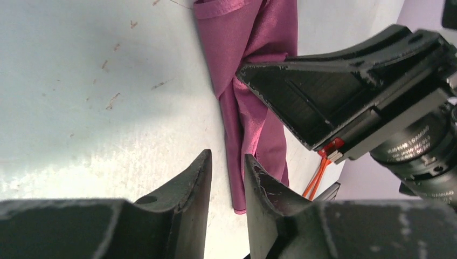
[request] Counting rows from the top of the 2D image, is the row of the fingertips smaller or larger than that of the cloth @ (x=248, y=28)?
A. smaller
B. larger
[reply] B. larger
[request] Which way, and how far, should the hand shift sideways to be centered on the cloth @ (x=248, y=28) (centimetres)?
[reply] Right 1.4 cm.
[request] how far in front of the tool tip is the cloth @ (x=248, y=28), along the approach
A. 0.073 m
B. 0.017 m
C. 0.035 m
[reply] A. 0.073 m
